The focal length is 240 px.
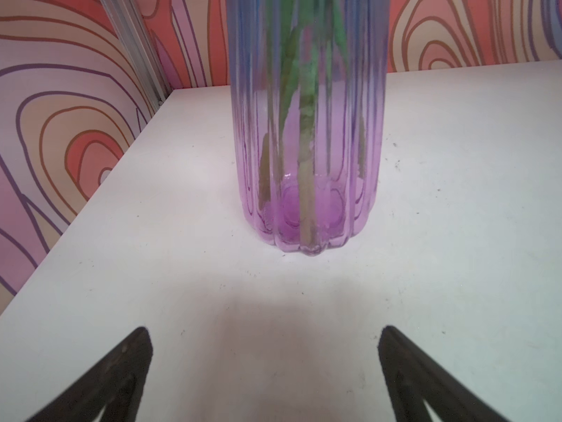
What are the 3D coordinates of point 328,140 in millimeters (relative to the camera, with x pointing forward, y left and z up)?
(132, -26, 37)

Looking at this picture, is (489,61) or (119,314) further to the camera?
(489,61)

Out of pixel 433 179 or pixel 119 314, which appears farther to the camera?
pixel 433 179

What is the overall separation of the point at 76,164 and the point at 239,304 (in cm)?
30.4

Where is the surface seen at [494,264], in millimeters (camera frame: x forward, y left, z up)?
(176, -147, -35)

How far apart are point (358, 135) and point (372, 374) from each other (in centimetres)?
12.9

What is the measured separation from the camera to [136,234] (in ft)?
0.717

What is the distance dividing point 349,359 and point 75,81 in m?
0.426

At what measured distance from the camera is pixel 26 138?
9.52 inches

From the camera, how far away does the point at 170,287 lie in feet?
0.601

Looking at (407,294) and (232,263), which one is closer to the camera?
(407,294)

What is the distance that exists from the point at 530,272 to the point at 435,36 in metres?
0.343

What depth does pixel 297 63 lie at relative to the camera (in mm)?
105

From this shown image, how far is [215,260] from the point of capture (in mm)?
194

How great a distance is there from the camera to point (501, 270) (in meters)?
0.173

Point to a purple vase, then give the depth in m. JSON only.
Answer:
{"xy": [307, 146], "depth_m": 0.132}

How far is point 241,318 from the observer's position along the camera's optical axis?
16.5cm

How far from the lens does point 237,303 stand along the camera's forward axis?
0.172m
